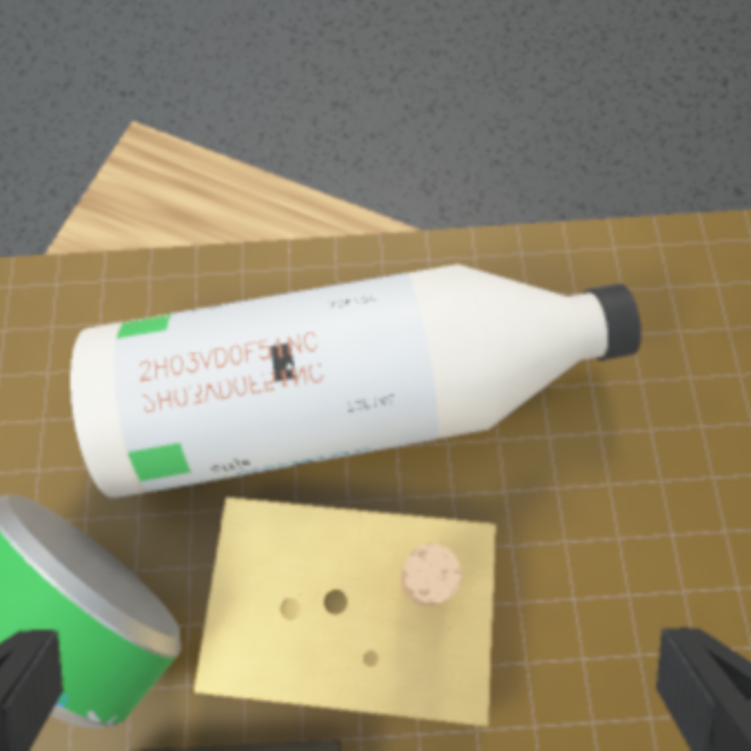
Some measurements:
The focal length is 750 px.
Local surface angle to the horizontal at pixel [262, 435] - 52°
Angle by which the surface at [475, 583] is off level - 0°
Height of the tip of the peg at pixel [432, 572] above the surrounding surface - 5.0 centimeters
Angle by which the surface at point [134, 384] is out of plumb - 86°
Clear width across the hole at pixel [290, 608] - 0.8 centimeters
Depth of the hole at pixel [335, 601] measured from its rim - 1.3 centimeters
